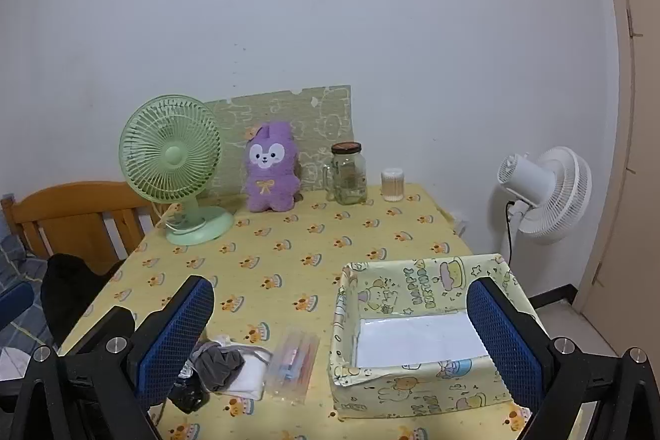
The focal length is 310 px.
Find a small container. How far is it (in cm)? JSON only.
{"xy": [345, 175], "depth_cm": 72.8}
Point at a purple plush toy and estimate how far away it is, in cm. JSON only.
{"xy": [271, 187], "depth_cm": 72.0}
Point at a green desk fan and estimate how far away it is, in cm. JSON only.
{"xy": [171, 148], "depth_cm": 50.0}
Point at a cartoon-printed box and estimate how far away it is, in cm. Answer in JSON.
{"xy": [379, 290], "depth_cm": 35.7}
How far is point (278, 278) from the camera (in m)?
0.495
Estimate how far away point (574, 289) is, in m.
1.107
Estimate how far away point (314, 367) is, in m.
0.323
